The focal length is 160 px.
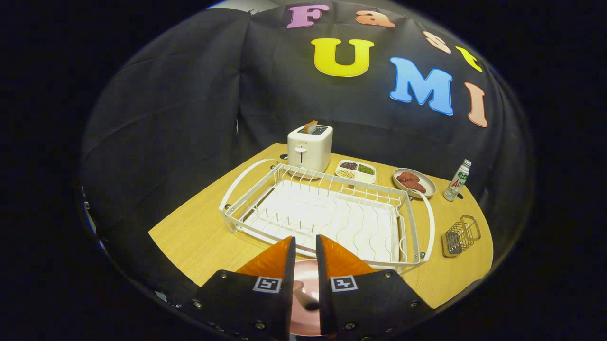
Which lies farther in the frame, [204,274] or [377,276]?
[204,274]

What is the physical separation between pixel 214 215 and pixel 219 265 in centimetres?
17.3

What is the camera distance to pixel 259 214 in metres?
0.36

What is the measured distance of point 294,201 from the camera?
0.42 meters

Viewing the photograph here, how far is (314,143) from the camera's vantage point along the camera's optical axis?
0.46m

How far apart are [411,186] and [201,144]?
3.391 ft

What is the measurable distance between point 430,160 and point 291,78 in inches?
35.40

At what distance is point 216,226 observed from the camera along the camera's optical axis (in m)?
0.31

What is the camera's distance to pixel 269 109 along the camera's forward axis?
0.80 m

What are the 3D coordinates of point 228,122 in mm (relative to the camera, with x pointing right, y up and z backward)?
(-484, 376, -804)

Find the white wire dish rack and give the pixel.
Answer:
(327, 213)

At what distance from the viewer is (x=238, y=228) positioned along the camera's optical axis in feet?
1.02

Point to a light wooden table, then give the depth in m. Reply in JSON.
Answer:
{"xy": [199, 237], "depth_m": 0.268}

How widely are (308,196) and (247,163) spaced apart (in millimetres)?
365

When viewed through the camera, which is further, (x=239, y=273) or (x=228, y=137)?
(x=228, y=137)

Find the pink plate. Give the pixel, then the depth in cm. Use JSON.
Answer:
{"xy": [303, 277], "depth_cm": 21.3}

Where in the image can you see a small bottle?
(457, 181)

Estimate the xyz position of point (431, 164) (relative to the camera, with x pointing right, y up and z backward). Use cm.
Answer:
(67.2, 7.6, -64.7)

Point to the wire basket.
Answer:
(461, 235)

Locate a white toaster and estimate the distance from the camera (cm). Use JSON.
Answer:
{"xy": [309, 148], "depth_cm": 46.5}

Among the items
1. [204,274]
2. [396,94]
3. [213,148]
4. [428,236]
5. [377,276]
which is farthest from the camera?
[213,148]

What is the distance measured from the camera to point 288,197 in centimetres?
43.4

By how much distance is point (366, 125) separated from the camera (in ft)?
2.27
